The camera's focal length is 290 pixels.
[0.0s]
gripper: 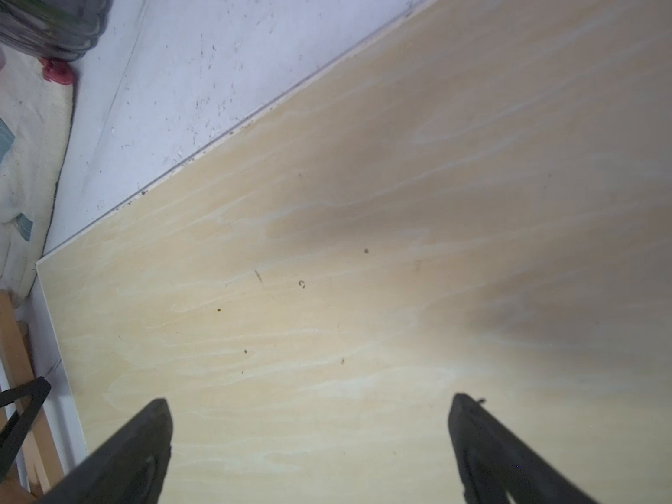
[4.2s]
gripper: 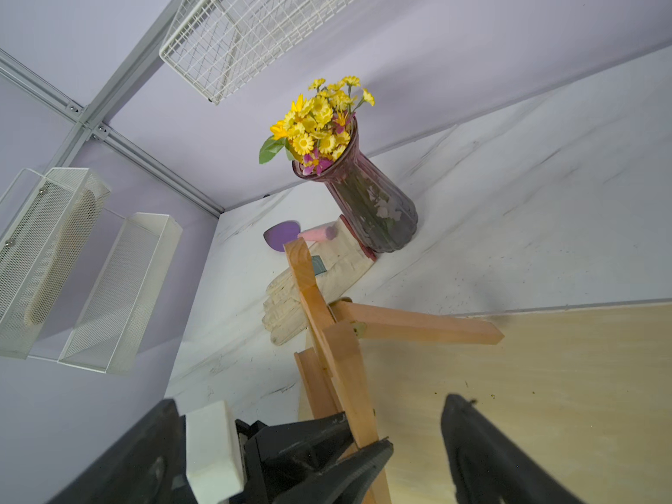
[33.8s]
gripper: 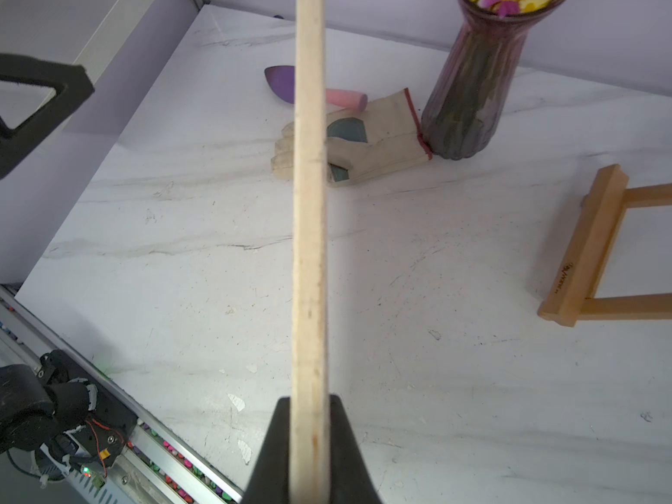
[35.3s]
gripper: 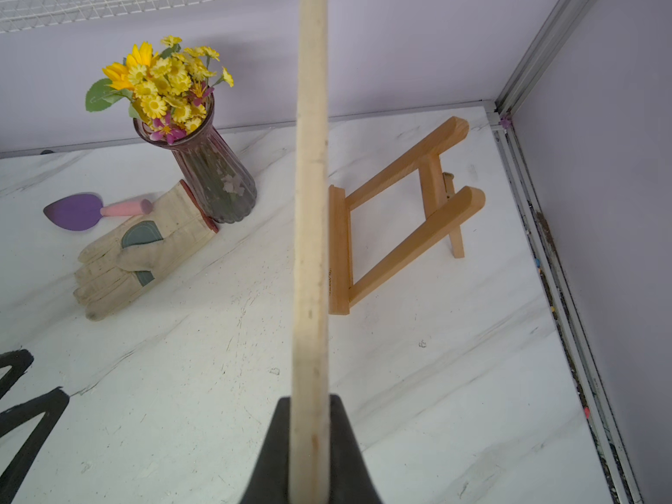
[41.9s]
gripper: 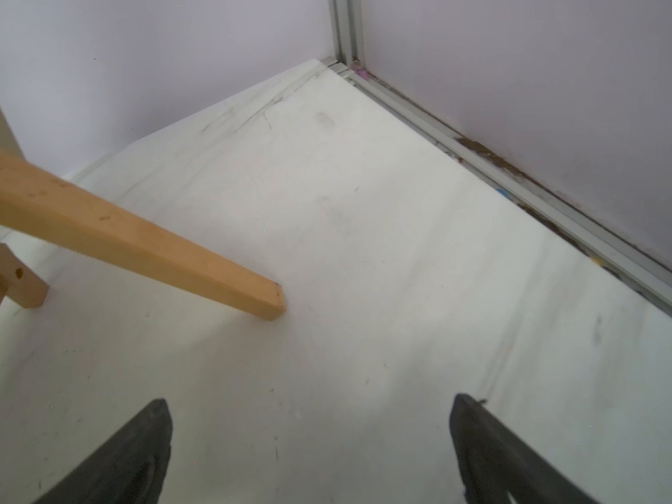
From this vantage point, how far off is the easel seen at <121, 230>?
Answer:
4.2 in
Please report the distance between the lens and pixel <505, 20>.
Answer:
9.4 in
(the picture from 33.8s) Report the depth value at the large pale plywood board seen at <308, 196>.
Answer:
2.7 in
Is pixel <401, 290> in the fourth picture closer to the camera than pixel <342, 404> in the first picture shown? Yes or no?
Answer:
no
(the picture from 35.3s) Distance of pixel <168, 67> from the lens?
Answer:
10.7 in
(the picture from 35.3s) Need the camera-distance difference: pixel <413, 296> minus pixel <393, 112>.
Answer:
-4.7 in
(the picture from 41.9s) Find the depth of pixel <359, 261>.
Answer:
7.9 in
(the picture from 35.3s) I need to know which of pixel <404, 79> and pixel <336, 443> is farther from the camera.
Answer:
pixel <404, 79>
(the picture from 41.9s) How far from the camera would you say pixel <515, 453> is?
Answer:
2.9 in
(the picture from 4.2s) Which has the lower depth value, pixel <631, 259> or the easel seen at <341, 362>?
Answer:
the easel seen at <341, 362>
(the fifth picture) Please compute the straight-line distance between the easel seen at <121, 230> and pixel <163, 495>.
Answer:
4.9 in
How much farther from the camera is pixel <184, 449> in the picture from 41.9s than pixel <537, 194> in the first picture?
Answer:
1.2 in
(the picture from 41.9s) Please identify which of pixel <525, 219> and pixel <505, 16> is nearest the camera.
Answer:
pixel <525, 219>
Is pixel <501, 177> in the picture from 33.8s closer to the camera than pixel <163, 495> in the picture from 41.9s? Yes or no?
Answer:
no
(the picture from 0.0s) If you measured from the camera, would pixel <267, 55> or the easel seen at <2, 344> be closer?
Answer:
pixel <267, 55>
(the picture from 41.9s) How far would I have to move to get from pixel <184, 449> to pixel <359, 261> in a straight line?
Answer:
5.6 in
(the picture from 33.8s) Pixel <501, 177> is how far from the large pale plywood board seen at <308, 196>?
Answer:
18.3 in
